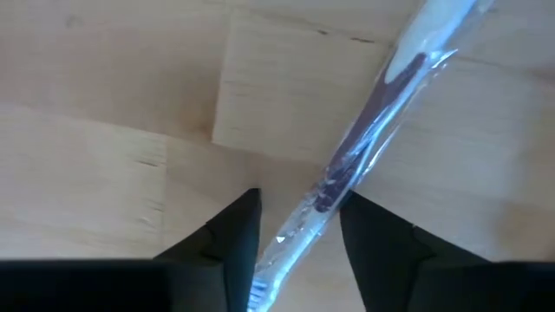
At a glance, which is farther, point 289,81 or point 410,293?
point 289,81

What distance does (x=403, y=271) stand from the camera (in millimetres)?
65

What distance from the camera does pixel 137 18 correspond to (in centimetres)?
9.0

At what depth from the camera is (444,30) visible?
0.298 ft

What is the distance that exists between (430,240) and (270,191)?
0.184 ft

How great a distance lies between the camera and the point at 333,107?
9.8cm

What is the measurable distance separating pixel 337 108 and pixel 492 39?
55mm

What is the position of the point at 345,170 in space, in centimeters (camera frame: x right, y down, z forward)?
(2.6, 0.6, 10.4)

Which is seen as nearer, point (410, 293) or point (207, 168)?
point (410, 293)

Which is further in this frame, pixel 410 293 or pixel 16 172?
pixel 16 172

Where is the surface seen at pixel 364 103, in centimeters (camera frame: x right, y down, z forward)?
(3.1, -1.8, 9.7)

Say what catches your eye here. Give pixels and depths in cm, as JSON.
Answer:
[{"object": "handle", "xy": [305, 223], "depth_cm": 11.1}]

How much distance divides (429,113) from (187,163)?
89mm

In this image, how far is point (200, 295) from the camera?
4.5 cm

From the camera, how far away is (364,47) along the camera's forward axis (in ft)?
0.304

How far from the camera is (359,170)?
0.342 feet

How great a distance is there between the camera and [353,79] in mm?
95

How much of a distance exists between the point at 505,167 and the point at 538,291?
0.087 meters
